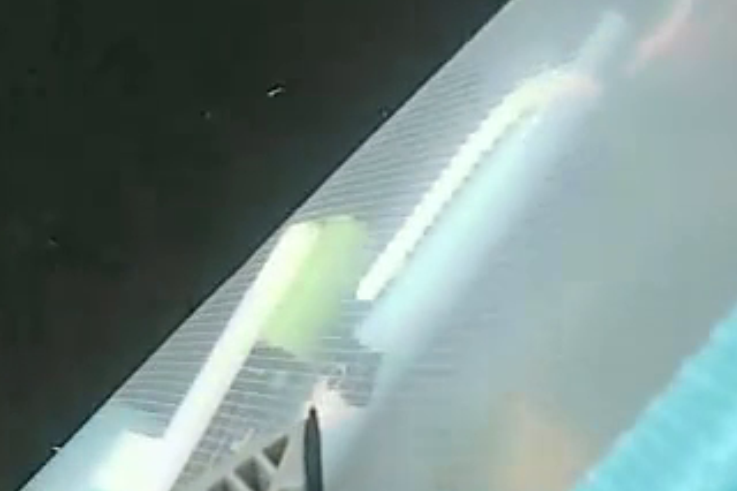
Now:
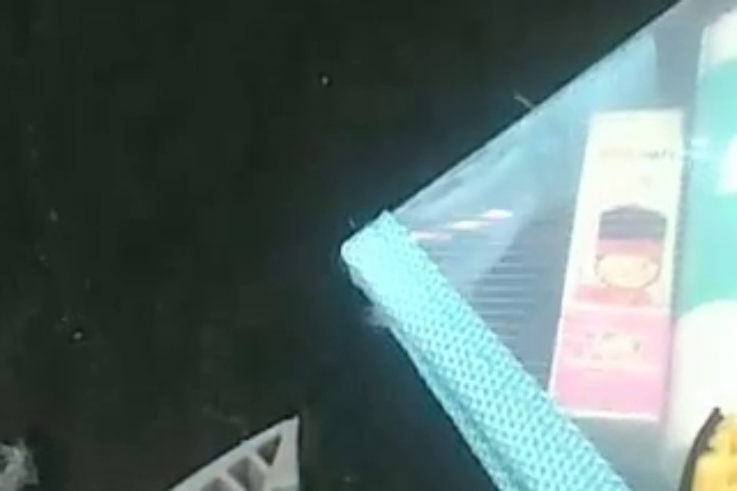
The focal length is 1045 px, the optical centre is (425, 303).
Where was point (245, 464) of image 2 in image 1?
on the gripper
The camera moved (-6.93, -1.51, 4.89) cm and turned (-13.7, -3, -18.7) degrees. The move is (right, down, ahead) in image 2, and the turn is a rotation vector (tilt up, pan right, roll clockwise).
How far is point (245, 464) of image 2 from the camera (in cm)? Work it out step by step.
In image 1: it moves with the camera, so can't triangulate
Estimated depth ≈ 12.2 cm
